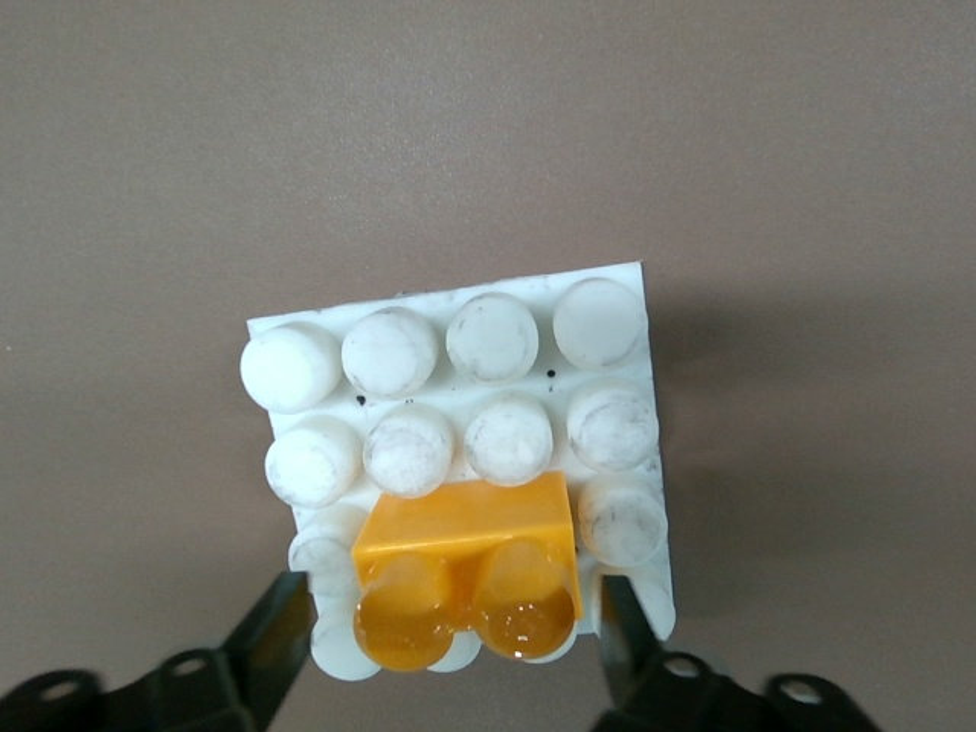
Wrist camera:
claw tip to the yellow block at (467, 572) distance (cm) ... 1.2
